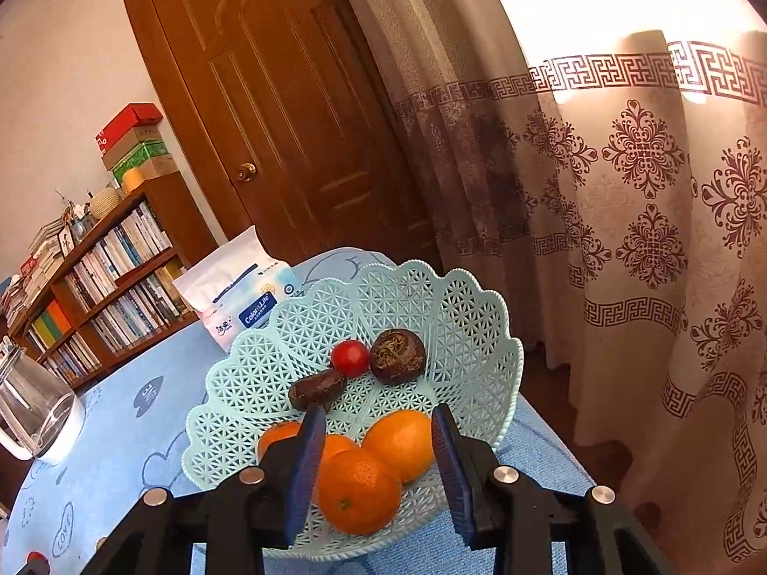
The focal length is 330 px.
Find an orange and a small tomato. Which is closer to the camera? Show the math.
Orange: at (358, 491), depth ≈ 12.1 cm
Small tomato: at (349, 355), depth ≈ 23.9 cm
Comparison: 12.1 < 23.9
Answer: orange
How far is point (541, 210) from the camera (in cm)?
67.7
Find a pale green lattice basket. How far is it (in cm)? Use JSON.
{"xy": [465, 322], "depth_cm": 20.5}
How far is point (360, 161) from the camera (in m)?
1.071
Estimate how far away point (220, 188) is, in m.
1.083
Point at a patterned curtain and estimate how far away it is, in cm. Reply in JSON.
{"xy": [648, 246], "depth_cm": 37.5}
